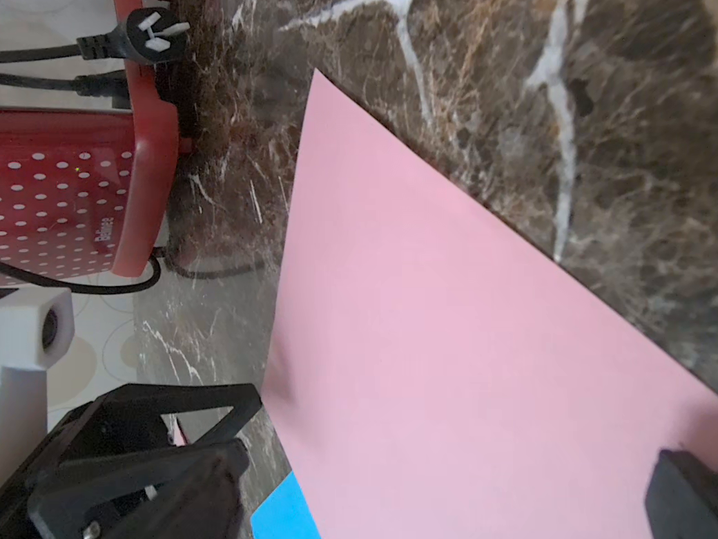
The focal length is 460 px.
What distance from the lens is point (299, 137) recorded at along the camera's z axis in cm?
22.1

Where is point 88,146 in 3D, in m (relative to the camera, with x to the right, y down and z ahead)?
(-0.177, -0.079, 0.344)

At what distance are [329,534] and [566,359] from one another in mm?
171

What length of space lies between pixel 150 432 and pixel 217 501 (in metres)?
0.19

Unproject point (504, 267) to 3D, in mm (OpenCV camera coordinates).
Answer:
(41, -1, 125)

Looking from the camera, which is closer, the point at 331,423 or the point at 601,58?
the point at 601,58

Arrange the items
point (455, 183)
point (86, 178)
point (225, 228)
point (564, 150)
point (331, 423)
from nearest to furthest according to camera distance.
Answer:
point (564, 150) < point (455, 183) < point (331, 423) < point (225, 228) < point (86, 178)

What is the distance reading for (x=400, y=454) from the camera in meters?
0.18

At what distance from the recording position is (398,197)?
0.16 meters

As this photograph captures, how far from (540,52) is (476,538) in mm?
135

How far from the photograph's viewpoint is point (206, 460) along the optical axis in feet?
0.34

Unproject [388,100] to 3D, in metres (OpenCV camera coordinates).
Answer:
(0.011, -0.056, 0.161)

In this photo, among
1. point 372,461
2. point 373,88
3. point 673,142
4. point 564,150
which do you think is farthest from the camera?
point 372,461

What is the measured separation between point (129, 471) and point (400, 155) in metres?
0.15

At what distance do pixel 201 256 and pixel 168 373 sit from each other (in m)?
0.21

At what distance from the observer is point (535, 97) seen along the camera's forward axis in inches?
4.27

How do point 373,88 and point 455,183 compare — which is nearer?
point 455,183

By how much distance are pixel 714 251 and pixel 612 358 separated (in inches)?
1.28

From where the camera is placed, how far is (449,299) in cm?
14.6

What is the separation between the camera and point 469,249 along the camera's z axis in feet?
0.44

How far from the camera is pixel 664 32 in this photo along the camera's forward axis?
80 mm

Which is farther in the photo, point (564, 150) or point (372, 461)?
point (372, 461)

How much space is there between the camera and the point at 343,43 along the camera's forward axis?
7.09 inches
